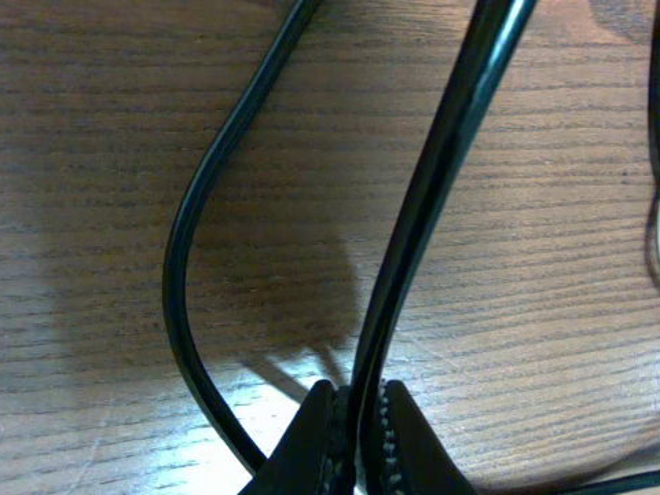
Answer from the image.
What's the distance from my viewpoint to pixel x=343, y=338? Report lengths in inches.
4.4
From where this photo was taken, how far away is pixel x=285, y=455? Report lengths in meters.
0.064
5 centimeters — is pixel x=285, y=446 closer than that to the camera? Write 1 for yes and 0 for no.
0
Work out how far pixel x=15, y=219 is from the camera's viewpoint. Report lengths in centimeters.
9.3
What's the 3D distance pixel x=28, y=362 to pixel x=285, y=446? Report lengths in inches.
2.6
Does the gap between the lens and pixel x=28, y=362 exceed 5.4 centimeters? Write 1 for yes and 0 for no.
1
